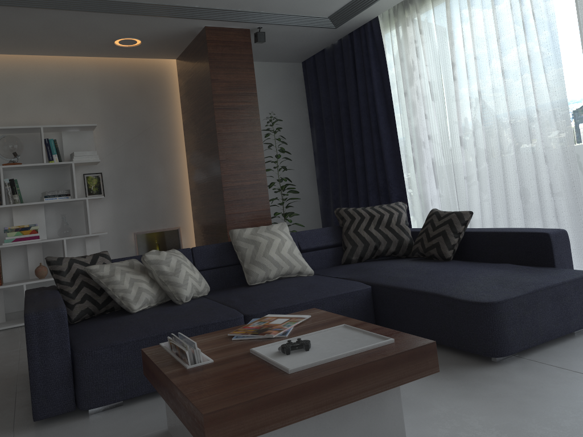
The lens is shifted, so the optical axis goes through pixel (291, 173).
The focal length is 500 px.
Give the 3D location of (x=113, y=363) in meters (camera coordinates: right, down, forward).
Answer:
(-0.81, 0.87, 2.29)

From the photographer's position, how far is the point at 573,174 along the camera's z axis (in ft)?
11.2

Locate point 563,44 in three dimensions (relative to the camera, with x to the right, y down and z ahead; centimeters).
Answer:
(191, -91, 353)

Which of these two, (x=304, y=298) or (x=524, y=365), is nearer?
(x=524, y=365)

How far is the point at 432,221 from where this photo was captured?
363cm

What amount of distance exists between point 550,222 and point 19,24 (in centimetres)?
445

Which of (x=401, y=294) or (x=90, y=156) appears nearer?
(x=401, y=294)

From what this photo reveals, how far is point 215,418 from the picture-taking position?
4.27 ft

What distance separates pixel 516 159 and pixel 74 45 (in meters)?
4.06

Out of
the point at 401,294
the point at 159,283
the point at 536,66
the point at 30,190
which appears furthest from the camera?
the point at 30,190

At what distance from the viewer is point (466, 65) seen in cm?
415

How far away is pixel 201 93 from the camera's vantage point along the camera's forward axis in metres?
4.93

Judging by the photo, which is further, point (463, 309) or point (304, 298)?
point (304, 298)

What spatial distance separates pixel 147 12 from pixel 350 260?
2636mm

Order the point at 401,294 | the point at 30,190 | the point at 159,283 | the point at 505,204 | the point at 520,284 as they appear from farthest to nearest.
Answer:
the point at 30,190, the point at 505,204, the point at 159,283, the point at 401,294, the point at 520,284

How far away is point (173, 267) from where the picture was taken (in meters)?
3.06

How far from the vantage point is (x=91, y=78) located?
17.3 ft

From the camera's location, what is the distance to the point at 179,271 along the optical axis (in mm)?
3047

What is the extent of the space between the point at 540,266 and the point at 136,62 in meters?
4.43

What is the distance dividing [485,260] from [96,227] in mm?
3763

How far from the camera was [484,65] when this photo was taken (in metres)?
4.02

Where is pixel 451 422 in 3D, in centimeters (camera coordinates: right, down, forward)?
(57, 89, 181)

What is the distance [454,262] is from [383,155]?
1.92m
